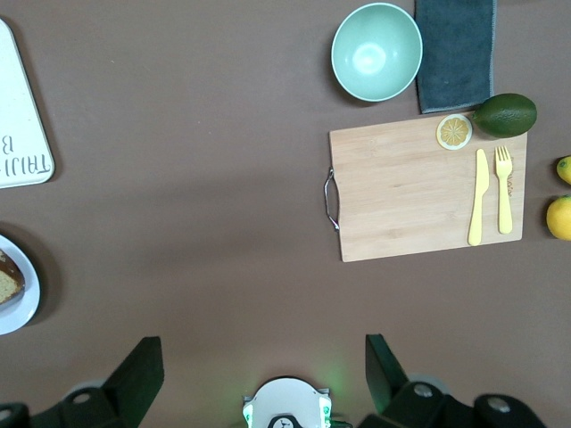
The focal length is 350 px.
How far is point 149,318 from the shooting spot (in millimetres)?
675

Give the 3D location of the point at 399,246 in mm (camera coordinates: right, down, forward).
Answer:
(204, 57, 628)

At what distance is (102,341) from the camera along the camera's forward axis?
2.260 feet

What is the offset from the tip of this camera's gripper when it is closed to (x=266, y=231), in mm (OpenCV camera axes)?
(-27, -31, 462)

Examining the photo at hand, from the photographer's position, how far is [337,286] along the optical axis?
655 millimetres

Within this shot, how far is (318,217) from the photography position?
619 mm

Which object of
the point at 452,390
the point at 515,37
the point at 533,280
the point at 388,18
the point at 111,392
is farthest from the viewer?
the point at 452,390

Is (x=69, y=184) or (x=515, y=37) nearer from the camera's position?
(x=515, y=37)

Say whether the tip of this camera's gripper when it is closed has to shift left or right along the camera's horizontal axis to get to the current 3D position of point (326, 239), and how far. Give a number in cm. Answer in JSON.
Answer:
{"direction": "right", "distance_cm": 8.1}

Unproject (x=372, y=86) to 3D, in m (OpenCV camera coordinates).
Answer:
(0.135, -0.205, 0.548)

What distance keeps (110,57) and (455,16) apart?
0.55 meters

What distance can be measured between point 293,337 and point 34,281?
49.2 cm

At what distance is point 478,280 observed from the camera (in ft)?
2.14

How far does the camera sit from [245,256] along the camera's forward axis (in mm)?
639

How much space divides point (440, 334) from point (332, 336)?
21.6 cm

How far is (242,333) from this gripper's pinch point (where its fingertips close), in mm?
555

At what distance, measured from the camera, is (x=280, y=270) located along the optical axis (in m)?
0.65

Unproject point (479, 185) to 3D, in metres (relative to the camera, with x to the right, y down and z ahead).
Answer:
(0.334, -0.053, 0.596)

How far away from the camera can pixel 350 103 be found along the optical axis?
0.57m

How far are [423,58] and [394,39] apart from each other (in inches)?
2.40

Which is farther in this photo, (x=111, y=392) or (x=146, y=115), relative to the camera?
(x=146, y=115)

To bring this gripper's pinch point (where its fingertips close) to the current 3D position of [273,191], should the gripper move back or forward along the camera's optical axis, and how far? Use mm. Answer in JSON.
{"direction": "forward", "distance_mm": 442}

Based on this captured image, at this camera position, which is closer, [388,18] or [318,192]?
[388,18]

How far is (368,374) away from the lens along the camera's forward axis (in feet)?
0.48

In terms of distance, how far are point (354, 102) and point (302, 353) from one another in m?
0.49

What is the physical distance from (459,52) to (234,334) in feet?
2.10

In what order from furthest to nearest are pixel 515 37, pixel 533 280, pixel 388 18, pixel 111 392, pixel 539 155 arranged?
pixel 533 280 > pixel 539 155 > pixel 515 37 > pixel 388 18 > pixel 111 392
